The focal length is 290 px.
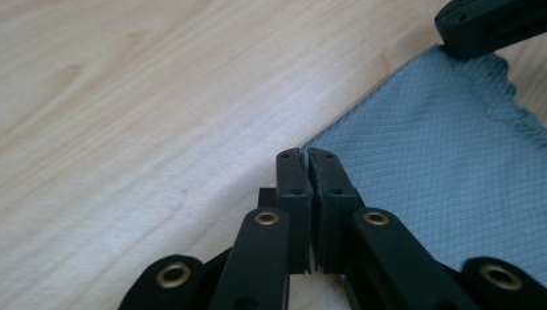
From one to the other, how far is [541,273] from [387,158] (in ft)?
0.205

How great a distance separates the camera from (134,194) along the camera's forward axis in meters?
0.124

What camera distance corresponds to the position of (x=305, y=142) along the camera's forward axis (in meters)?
0.133

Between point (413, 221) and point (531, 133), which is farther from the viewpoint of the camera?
point (531, 133)

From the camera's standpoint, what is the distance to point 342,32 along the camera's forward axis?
6.54 inches

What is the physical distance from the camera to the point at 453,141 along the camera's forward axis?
12.6 cm

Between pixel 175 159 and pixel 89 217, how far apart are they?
0.042m

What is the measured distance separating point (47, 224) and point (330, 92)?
141 mm

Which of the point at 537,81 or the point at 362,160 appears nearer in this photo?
the point at 362,160

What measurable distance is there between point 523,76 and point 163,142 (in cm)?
19.7

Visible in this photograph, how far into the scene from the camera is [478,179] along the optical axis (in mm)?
116

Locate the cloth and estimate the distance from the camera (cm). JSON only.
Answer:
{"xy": [447, 162], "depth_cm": 11.9}

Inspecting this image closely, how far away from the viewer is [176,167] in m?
0.130

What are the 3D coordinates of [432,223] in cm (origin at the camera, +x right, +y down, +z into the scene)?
(5.8, 2.5, 10.3)

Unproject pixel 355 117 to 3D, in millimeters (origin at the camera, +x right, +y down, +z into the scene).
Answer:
(36, -16, 125)

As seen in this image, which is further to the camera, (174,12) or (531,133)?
(174,12)

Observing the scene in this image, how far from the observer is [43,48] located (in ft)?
0.499

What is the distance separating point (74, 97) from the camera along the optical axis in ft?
0.464
